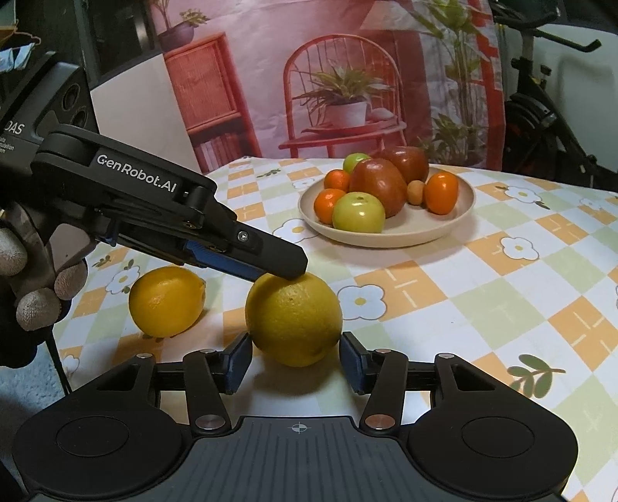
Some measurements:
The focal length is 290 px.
Does the gap between the lens and the spot at pixel [456, 298] exceed 100 mm? Reply YES or NO.
YES
Let me check the distance from the spot at pixel [467, 238] to the spot at pixel [274, 134].
786 mm
What's the depth of the spot at pixel [383, 72] in this frame?
767 mm
